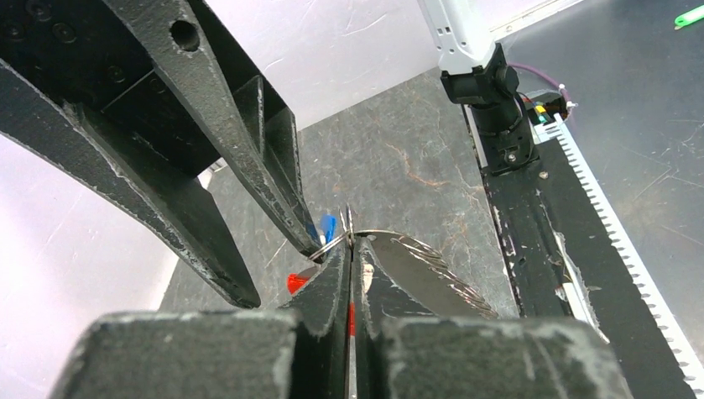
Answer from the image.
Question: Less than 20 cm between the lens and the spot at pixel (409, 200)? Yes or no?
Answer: No.

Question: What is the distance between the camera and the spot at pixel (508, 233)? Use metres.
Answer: Approximately 0.47 m.

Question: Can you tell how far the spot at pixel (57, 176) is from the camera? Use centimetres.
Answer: Approximately 72 cm.

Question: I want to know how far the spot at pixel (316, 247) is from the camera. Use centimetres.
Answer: Approximately 12 cm.

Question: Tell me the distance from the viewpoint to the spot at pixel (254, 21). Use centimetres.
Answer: Approximately 77 cm.

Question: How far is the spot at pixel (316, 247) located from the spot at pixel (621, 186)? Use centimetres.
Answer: Approximately 45 cm.

